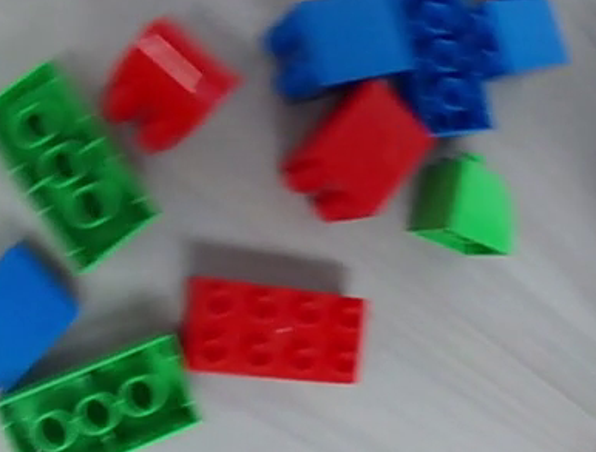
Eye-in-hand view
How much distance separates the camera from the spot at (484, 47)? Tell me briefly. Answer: Roughly 25.6 cm.
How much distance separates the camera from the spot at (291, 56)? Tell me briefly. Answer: Roughly 23.9 cm.
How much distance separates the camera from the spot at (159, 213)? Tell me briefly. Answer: Roughly 23.1 cm.
